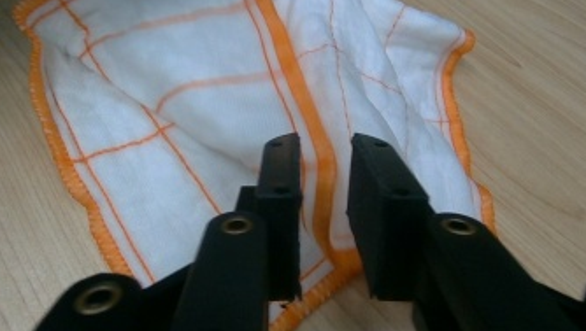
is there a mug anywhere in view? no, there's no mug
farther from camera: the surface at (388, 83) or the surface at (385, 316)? the surface at (388, 83)
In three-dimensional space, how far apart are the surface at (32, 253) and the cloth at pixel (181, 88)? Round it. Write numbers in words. three inches
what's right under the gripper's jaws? a white and orange cloth
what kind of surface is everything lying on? a light wood-look surface
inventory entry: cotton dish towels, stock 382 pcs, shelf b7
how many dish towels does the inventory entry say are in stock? the entry says 382 pcs are in stock.
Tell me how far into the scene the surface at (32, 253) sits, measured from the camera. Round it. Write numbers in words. six inches
